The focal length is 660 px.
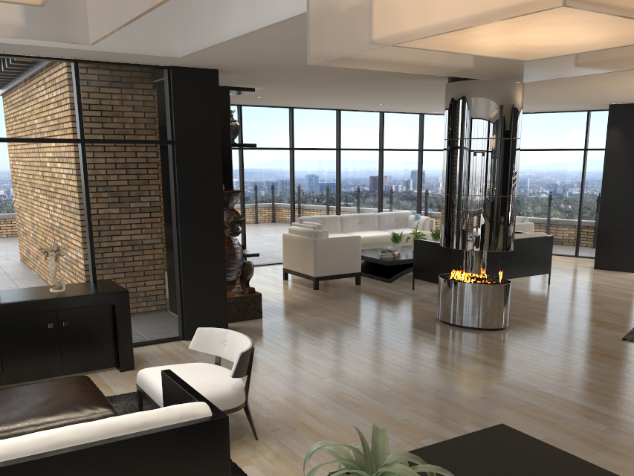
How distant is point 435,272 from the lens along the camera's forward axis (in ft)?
29.8

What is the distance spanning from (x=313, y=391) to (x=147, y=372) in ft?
4.75

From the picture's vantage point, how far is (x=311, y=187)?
1222 centimetres

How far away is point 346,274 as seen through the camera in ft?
32.2

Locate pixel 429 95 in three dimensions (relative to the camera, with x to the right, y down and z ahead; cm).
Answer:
(159, -200, 955)

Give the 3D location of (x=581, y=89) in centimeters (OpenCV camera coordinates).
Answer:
(341, -190, 864)

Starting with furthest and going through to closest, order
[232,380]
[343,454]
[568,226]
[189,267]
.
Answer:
[568,226], [189,267], [232,380], [343,454]

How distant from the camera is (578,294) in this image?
913 centimetres

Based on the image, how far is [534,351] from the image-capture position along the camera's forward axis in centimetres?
641

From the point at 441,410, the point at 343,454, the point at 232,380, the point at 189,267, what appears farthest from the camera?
the point at 189,267

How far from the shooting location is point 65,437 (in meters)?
2.61

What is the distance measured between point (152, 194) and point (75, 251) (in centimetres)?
93

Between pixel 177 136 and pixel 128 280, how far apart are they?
1.51 m

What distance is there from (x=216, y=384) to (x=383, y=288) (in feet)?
18.7

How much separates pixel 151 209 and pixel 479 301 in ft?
11.9

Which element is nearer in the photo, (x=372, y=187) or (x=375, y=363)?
(x=375, y=363)

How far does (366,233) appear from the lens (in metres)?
12.1

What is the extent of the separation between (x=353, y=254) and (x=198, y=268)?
3438mm

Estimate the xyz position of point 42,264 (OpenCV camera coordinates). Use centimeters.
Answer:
(-255, 25, 621)

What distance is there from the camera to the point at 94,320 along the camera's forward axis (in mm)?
5796

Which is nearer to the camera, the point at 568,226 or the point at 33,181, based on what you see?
the point at 33,181

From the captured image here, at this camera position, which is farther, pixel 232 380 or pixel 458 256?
pixel 458 256

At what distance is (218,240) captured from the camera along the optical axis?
697cm
